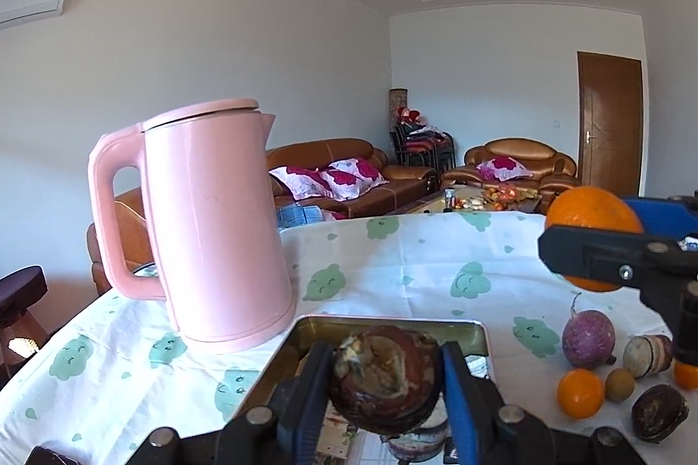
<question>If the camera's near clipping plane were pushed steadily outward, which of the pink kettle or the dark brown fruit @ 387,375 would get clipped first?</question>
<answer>the dark brown fruit</answer>
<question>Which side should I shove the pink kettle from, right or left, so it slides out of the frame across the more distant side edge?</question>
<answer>left</answer>
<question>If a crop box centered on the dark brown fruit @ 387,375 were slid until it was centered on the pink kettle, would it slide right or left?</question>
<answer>left</answer>
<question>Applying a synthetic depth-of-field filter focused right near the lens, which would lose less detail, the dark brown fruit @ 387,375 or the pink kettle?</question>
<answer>the dark brown fruit</answer>
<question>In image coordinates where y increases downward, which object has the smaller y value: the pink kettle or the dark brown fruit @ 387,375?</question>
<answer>the pink kettle</answer>
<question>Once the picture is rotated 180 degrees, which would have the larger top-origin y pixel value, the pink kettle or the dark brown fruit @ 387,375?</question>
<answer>the pink kettle</answer>
